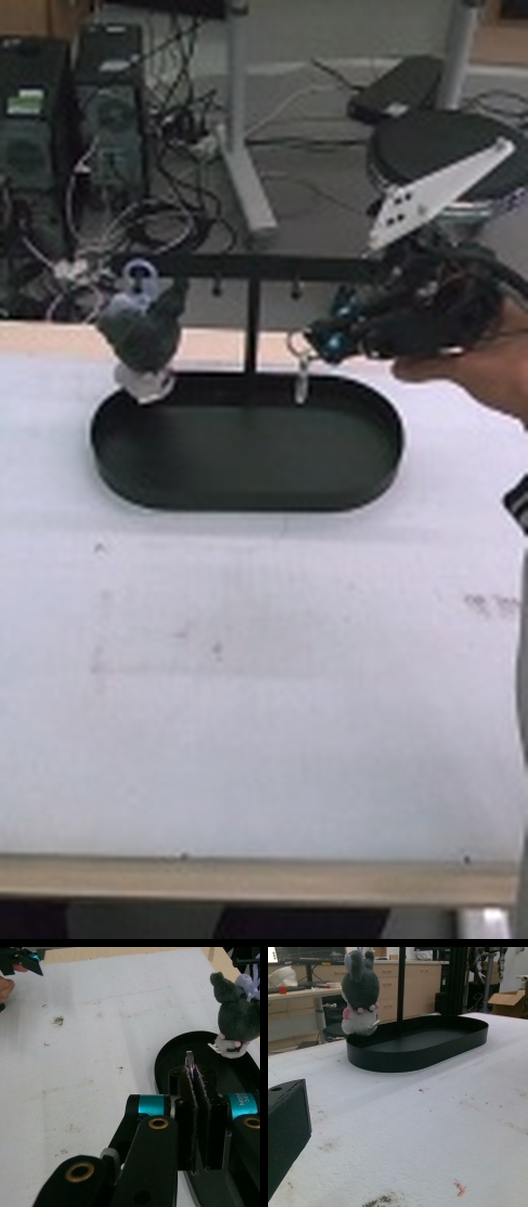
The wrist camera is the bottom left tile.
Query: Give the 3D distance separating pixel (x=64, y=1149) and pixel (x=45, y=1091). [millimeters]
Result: ~95 millimeters
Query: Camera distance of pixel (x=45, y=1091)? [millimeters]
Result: ~371 millimeters
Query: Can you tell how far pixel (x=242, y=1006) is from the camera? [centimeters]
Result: ~26.1 centimeters
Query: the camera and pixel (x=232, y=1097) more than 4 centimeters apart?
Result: Yes
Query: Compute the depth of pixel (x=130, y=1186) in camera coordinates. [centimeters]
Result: ~5.0 centimeters
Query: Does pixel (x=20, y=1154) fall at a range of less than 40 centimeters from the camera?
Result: Yes
